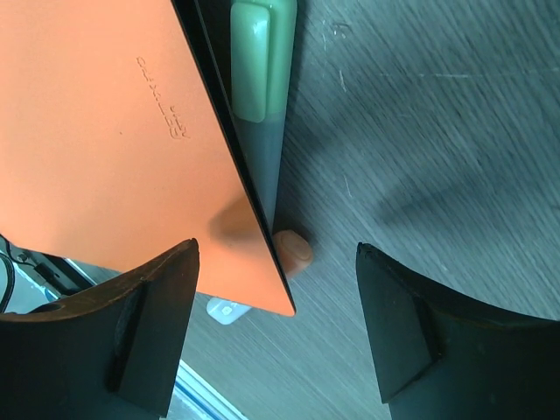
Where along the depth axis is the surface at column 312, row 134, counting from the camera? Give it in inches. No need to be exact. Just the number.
6
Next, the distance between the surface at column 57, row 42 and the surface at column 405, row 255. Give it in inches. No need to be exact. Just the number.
7
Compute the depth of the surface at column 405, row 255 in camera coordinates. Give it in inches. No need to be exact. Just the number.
7
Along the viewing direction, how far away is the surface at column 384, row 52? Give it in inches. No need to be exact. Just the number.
5
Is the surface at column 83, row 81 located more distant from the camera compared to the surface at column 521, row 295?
No.
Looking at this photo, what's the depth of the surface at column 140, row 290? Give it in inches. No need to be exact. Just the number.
4
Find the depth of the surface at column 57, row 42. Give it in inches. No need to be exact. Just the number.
5
